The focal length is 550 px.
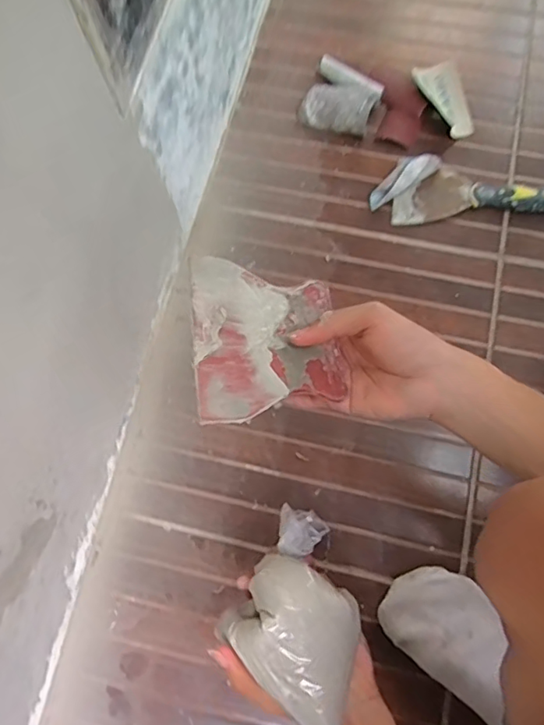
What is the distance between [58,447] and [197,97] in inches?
16.41

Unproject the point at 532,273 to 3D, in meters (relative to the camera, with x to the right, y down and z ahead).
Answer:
(0.317, -0.108, 0.672)

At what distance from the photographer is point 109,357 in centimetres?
55.7

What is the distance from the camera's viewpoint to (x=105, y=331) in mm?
536

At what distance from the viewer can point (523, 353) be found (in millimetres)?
643

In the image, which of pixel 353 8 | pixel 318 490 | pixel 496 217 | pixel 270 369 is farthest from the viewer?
pixel 353 8

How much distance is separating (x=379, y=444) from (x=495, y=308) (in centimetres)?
21.8

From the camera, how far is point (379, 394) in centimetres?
38.1

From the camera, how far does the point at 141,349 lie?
637 mm

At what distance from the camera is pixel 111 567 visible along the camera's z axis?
58.5 centimetres

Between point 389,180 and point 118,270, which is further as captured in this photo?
point 389,180

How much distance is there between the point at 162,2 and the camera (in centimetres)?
50.7

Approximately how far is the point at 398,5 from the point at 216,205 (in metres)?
0.425

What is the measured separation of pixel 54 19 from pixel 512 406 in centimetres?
39.6

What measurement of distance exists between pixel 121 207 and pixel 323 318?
0.248m

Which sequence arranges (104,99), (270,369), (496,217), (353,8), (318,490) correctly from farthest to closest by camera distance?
1. (353,8)
2. (496,217)
3. (318,490)
4. (104,99)
5. (270,369)

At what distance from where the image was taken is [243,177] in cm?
73.4

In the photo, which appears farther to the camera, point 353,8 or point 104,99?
point 353,8

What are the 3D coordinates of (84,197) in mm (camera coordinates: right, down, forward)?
(-150, -132, 442)

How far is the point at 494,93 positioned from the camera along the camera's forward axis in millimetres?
775

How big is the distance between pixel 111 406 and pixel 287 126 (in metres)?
0.445

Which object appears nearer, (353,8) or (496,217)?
(496,217)

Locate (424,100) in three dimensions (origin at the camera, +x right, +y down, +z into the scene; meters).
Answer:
(0.200, -0.343, 0.724)
